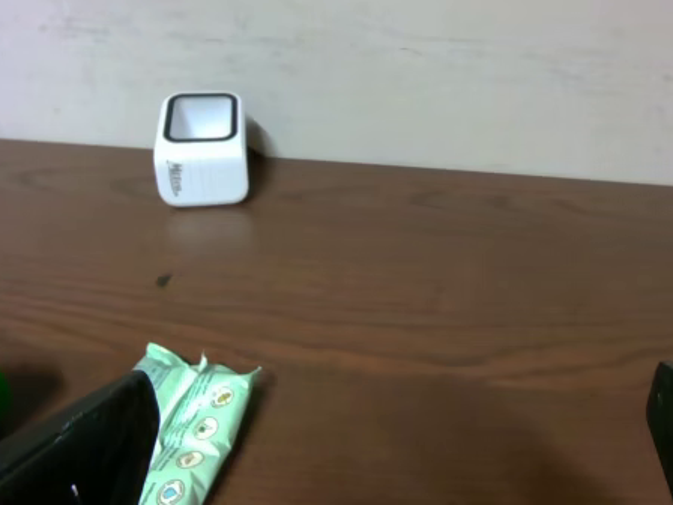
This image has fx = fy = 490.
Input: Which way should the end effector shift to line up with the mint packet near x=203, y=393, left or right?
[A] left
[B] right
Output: [A] left
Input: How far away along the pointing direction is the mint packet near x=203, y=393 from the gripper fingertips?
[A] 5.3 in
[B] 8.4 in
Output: [A] 5.3 in
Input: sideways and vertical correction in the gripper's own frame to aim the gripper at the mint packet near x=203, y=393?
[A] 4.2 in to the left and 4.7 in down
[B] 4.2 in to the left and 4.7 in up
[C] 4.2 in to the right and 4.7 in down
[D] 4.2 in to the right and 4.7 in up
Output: [A] 4.2 in to the left and 4.7 in down
